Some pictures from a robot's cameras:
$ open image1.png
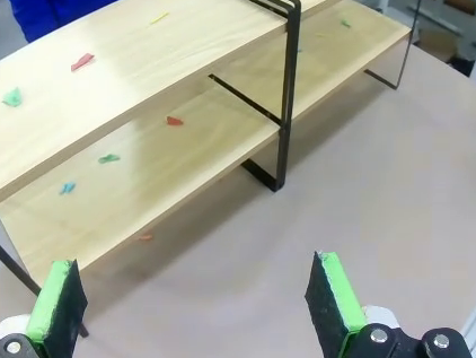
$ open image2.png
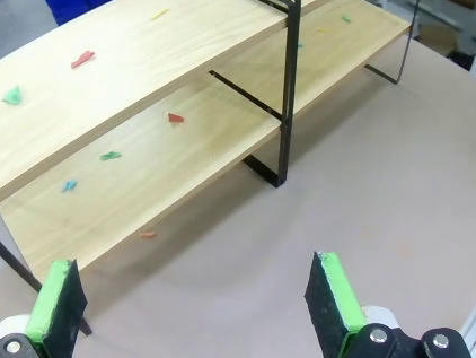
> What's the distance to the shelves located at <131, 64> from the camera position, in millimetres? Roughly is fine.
403
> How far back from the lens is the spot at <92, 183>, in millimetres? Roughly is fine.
537
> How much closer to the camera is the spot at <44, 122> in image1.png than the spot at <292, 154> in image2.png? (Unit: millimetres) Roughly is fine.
407
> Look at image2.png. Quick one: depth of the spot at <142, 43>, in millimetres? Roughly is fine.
425
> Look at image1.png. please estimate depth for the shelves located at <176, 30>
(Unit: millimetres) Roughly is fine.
444
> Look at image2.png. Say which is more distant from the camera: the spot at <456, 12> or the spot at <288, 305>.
spot at <456, 12>
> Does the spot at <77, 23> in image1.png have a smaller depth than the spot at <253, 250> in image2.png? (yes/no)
Yes.
